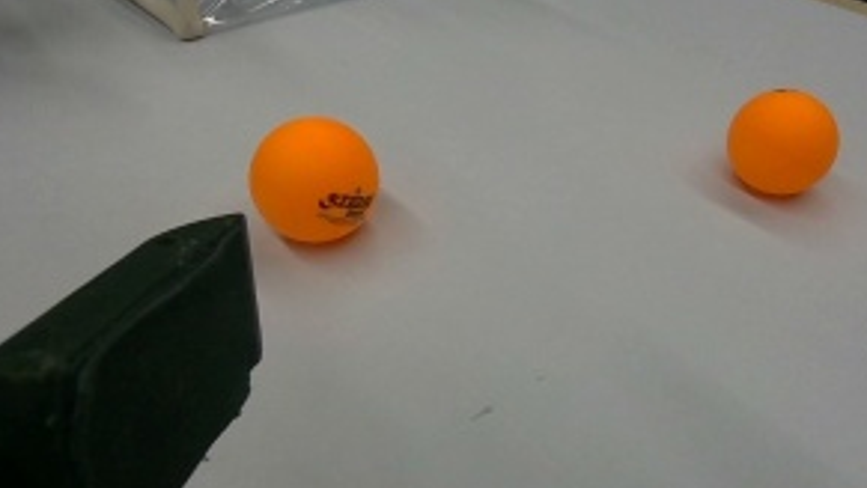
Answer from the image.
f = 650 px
depth of the orange ball at (317,168)
=> Roughly 19.2 centimeters.
What width must the gripper clear to close on the orange ball at (317,168)?
=> Approximately 3.8 centimeters.
